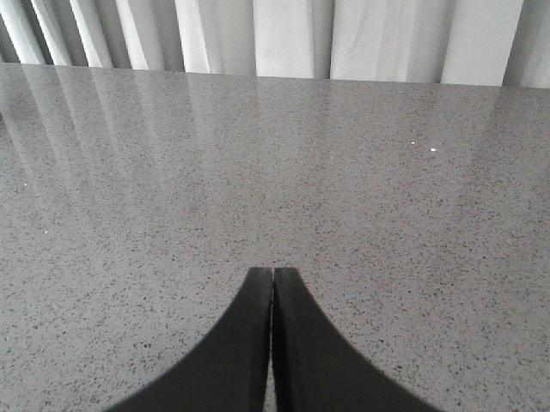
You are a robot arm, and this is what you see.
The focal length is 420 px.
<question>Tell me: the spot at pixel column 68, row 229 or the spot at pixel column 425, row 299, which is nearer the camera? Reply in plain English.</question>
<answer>The spot at pixel column 425, row 299 is closer to the camera.</answer>
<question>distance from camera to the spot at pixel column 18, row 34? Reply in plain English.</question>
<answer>About 0.797 m.</answer>
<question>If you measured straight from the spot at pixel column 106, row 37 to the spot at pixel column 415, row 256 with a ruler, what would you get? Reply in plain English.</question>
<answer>roughly 0.694 m</answer>
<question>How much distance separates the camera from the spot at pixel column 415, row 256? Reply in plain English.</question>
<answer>About 0.407 m from the camera.</answer>
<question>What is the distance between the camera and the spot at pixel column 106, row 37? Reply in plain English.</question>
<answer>It's roughly 0.800 m from the lens.</answer>
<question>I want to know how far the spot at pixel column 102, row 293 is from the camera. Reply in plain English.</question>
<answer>Approximately 0.385 m.</answer>
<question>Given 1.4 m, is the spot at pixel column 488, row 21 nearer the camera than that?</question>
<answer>Yep.</answer>
